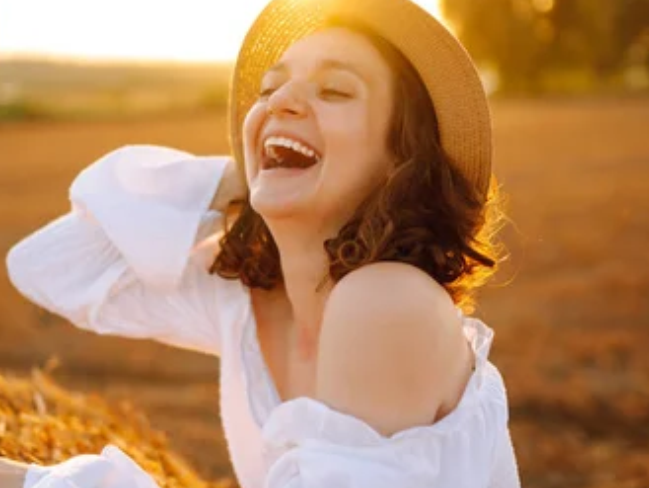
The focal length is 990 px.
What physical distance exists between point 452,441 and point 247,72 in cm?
123

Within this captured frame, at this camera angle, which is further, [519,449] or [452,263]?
[519,449]

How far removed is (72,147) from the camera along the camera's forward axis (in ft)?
97.9

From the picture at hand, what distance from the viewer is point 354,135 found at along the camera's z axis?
223 cm

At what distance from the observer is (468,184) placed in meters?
2.34

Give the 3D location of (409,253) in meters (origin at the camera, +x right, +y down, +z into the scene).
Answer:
(0.18, 0.02, 2.12)

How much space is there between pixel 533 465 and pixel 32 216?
1135cm

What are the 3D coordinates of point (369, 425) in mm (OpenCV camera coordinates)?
(85, 344, 1886)

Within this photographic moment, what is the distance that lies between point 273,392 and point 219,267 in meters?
0.43

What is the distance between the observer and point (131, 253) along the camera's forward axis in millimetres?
2684

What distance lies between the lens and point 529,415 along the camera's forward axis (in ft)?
21.2

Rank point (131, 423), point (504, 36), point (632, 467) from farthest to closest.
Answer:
point (504, 36), point (632, 467), point (131, 423)

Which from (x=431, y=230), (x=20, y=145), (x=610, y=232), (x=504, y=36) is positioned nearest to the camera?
(x=431, y=230)

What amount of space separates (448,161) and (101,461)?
1030mm

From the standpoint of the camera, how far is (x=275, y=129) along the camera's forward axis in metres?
2.29

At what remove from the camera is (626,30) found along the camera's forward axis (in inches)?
2306

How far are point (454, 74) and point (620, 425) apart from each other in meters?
4.52

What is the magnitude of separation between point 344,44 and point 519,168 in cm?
1943

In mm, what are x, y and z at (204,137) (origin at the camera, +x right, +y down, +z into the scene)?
(-3731, -3302, 30691)

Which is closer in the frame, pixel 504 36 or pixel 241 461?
pixel 241 461

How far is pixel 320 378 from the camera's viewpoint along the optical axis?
6.43 ft

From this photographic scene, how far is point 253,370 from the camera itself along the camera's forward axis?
2.43 meters

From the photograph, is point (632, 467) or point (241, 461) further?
point (632, 467)
